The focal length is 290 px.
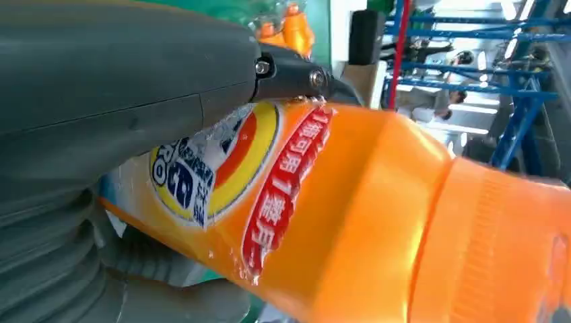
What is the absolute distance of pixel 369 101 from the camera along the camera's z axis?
3.348 ft
